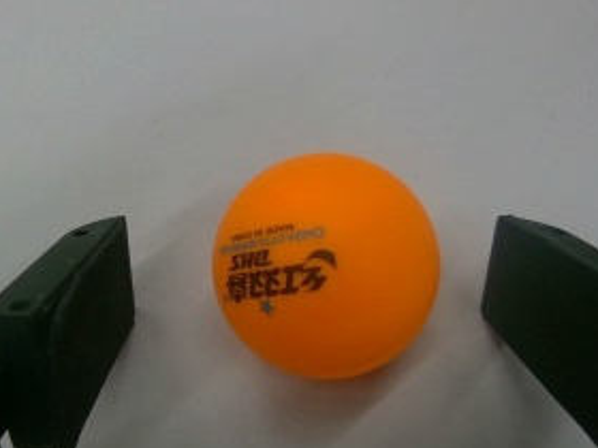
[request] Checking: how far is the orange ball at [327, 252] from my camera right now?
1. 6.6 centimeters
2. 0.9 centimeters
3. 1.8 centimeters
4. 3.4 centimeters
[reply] 1
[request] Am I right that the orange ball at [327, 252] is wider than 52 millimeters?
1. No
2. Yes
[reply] 1
